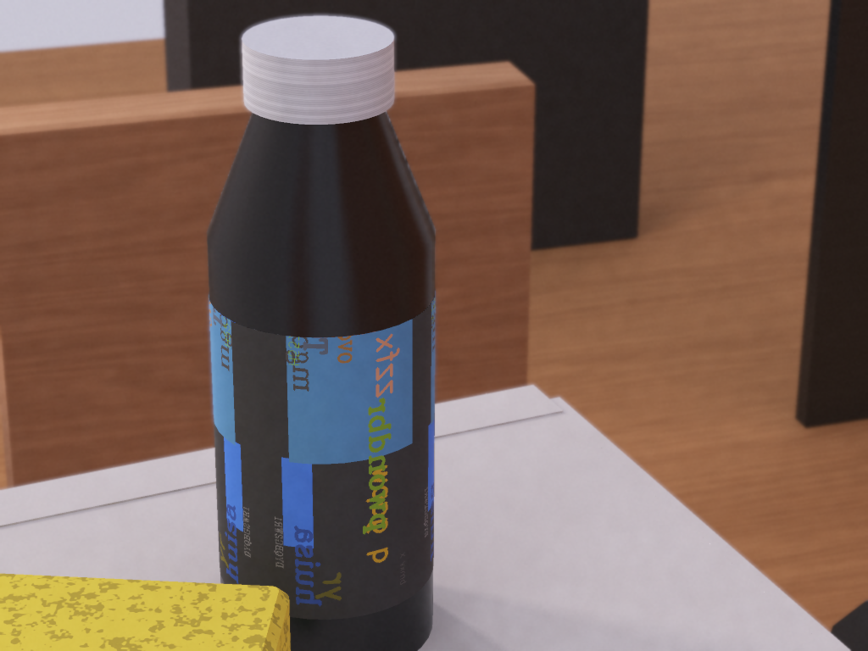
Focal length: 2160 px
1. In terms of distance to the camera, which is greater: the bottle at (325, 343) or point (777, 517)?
Point (777, 517)
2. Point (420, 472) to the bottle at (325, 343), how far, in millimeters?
41 mm
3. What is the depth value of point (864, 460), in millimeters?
3145 mm
